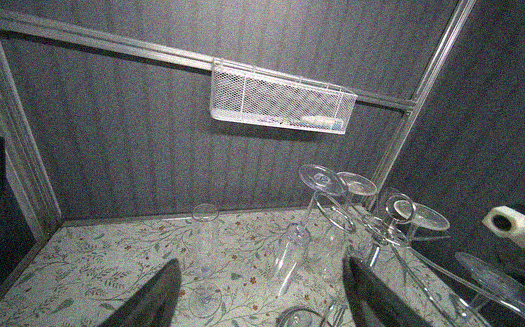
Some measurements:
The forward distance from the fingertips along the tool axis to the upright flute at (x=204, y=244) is 17 centimetres.
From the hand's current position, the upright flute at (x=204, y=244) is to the left.
